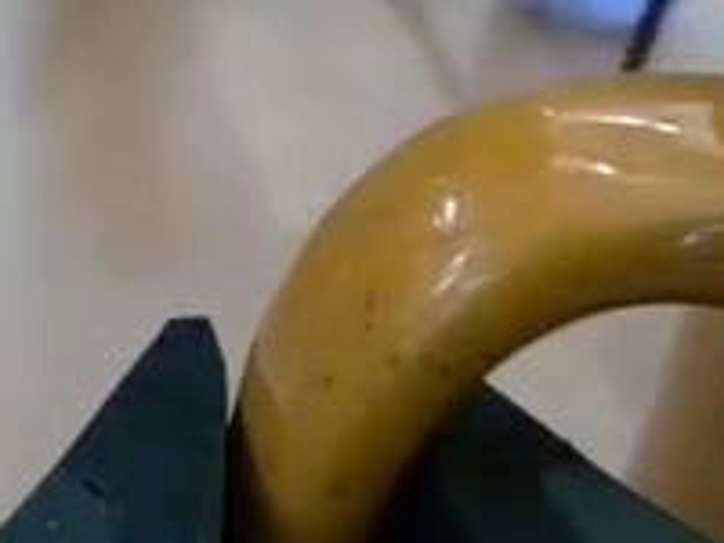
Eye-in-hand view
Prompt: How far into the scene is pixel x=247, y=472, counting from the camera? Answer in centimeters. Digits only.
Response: 8.5

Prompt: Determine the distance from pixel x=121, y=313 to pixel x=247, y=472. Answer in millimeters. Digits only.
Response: 331

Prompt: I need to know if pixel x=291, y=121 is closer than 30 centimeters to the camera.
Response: No.

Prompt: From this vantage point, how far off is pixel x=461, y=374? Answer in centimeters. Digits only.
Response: 7.9

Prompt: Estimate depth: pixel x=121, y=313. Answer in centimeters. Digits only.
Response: 40.7

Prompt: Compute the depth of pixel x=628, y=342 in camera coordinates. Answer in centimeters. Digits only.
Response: 45.6

